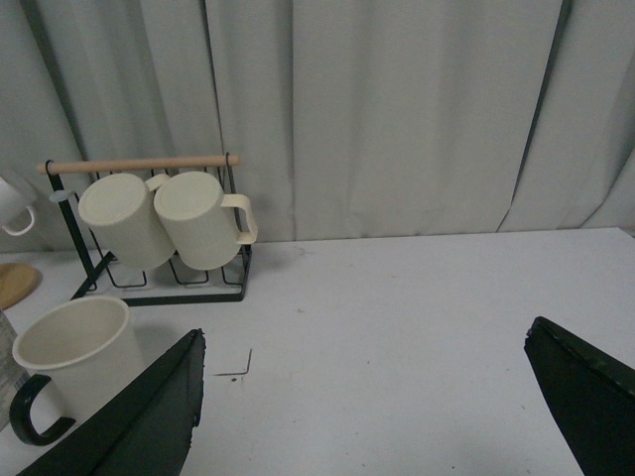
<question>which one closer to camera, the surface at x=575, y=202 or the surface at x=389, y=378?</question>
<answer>the surface at x=389, y=378</answer>
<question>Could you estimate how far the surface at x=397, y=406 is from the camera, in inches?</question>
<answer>14.7 in</answer>
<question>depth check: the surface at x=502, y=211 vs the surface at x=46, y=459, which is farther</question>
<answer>the surface at x=502, y=211</answer>
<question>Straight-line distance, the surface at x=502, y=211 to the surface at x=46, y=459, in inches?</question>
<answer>25.6 in</answer>
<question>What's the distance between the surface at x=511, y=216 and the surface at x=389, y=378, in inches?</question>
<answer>14.6 in</answer>
